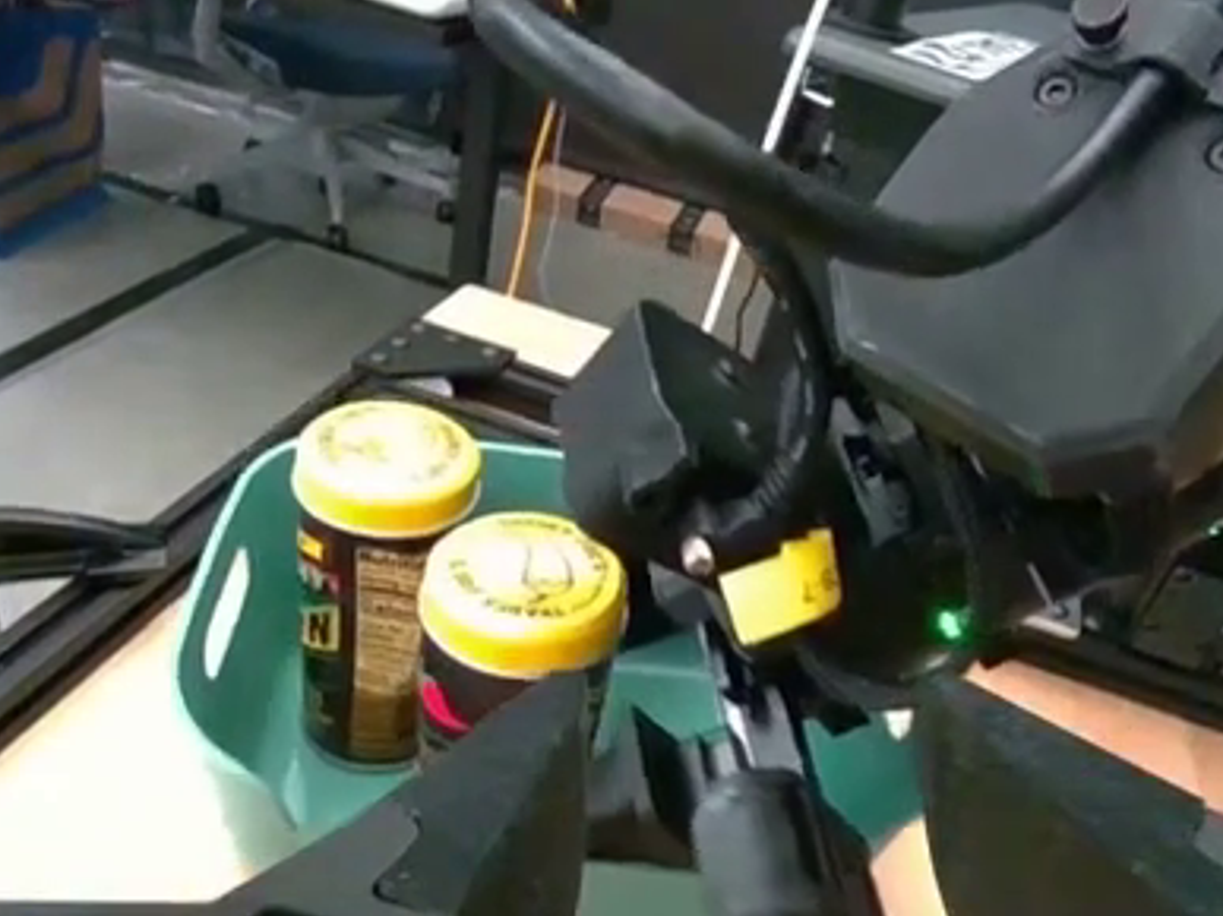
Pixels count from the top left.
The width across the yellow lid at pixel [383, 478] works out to 0.048 m.
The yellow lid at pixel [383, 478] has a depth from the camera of 0.266 m.
